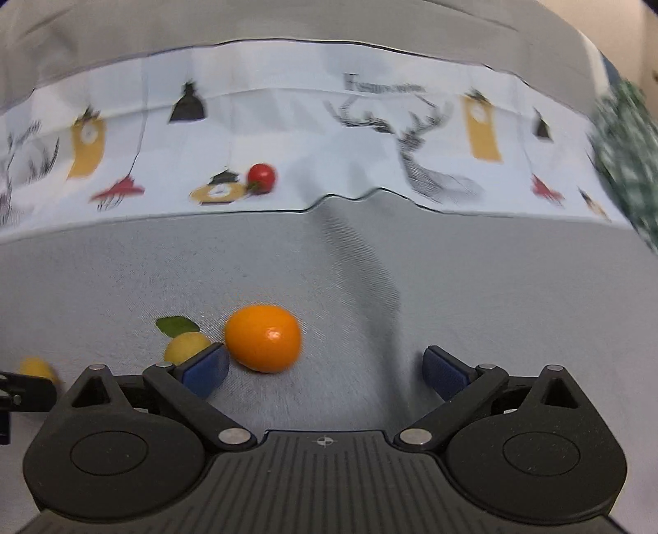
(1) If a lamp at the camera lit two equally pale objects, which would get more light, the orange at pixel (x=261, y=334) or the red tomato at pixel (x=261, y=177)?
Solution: the orange
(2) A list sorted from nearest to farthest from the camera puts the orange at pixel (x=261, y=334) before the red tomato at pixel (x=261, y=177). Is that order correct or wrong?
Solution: correct
